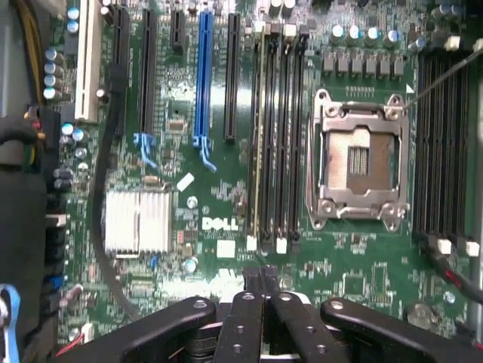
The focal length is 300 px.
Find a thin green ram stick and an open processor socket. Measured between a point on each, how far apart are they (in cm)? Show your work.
Thin green ram stick: at (256, 144), depth ≈ 21.7 cm
Open processor socket: at (358, 159), depth ≈ 21.9 cm
Offset in the image plane ≈ 7.6 cm
Depth offset = 21.9 - 21.7 = 0.2 cm
Straight-line distance = sqrt(offset in the image plane^2 + depth offset^2) = sqrt(7.6^2 + 0.2^2) = 7.6 cm
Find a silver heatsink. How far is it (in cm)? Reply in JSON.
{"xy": [137, 221], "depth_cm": 21.1}
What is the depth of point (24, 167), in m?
0.18
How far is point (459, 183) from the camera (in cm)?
21.9
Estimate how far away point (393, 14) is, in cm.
22.3
